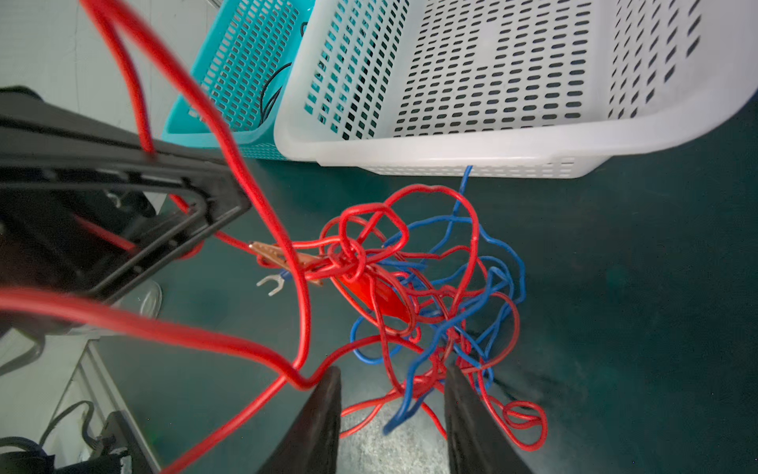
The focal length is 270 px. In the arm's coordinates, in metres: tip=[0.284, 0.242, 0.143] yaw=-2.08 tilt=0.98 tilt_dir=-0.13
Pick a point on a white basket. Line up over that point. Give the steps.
White basket: pixel (633, 74)
Where the gripper would land: (472, 365)
Offset right in the picture: about 0.129 m
Offset up in the picture: about 0.153 m
Picture right, in the arm's axes = (cos(yaw), sin(yaw)) = (cos(-2.08), sin(-2.08)) = (-0.487, -0.873)
Picture up, in the arm's axes = (-sin(yaw), cos(yaw)) = (0.873, -0.487)
Move = offset right * picture right + offset up * picture up = 0.129 * (-0.487, -0.873) + 0.153 * (0.873, -0.487) = (0.071, -0.187) m
New position = tip + move = (0.284, 0.242) + (0.071, -0.187) = (0.355, 0.055) m
Length of the move = sqrt(0.071^2 + (-0.187)^2) = 0.200 m
Lined up to begin with (within 0.02 m)? 0.200 >= 0.02, so no
